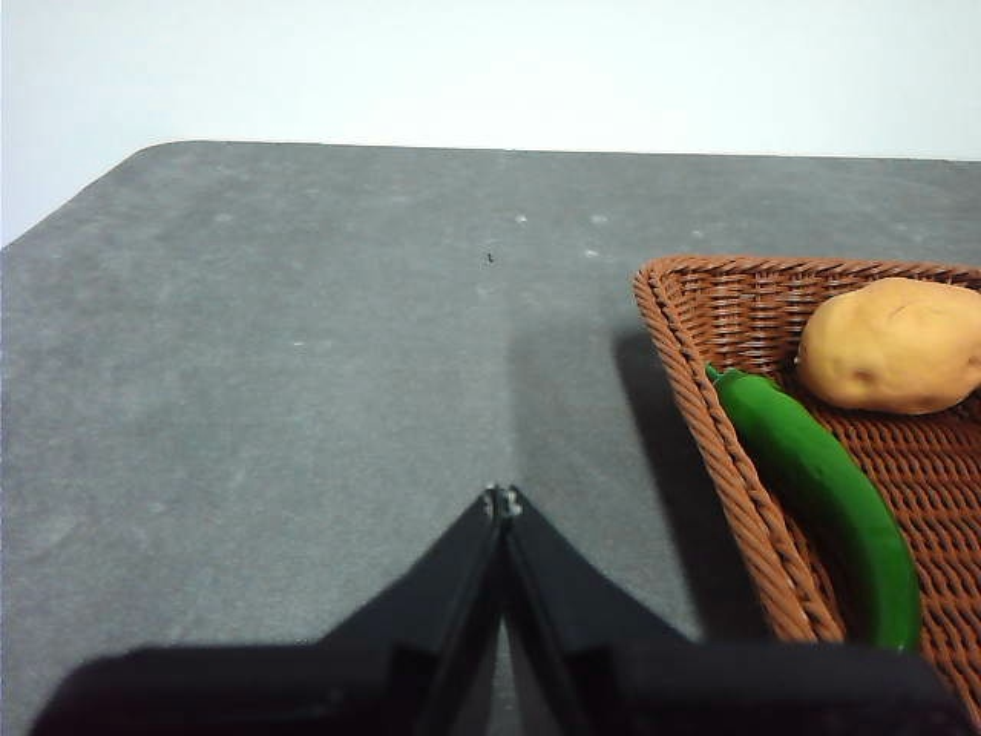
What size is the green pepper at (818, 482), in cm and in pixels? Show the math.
Physical size ≈ 12.6 cm
Opposite edges: (751, 374), (917, 641)
Size in the image = sqrt((917 - 751)^2 + (641 - 374)^2) = 314 px
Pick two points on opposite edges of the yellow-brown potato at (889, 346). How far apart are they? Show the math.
Physical size ≈ 6.4 cm
Opposite edges: (889, 278), (889, 411)
Size in the image = 411 - 278 = 133 px
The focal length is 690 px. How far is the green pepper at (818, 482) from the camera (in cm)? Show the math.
Depth = focal length * physical size / size in the image = 690 * 12.6 / 314 = 27.7 cm
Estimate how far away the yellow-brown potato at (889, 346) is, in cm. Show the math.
Depth = focal length * physical size / size in the image = 690 * 6.4 / 133 = 33.2 cm
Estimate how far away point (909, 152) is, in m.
0.774
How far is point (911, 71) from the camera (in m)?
0.721
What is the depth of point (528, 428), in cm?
34.4
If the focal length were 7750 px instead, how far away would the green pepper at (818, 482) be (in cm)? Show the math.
Depth = focal length * physical size / size in the image = 7750 * 12.6 / 314 = 311.0 cm
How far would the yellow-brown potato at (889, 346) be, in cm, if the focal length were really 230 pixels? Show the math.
Depth = focal length * physical size / size in the image = 230 * 6.4 / 133 = 11.1 cm
